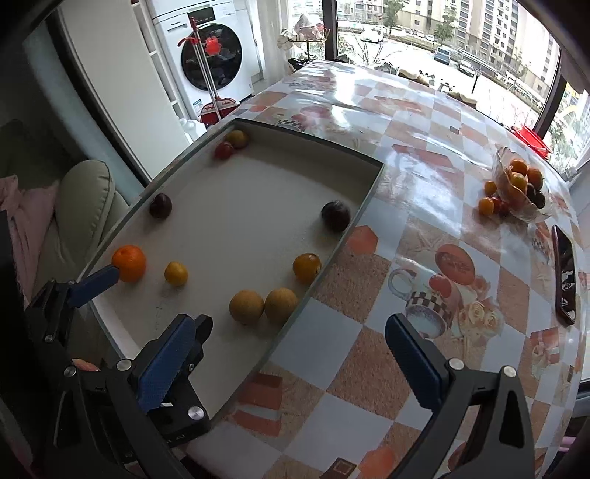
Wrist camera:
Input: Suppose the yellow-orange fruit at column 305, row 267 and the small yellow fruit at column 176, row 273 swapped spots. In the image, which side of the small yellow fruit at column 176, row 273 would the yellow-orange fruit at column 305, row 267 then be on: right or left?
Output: left
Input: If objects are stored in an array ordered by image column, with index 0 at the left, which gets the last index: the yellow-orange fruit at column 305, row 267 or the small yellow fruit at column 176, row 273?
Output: the yellow-orange fruit
